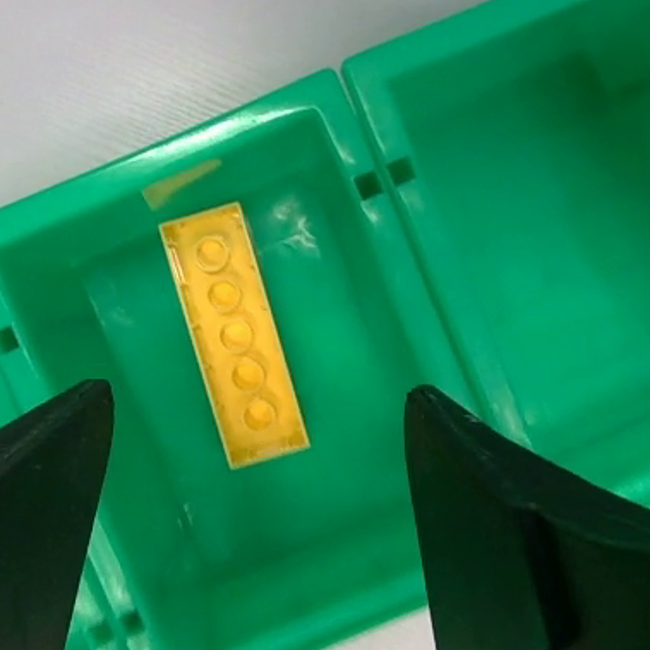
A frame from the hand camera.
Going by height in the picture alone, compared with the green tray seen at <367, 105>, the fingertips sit lower.
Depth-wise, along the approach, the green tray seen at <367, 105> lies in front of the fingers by 0.080m.
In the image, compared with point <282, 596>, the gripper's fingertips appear higher.
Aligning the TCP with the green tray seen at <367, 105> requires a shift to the right.
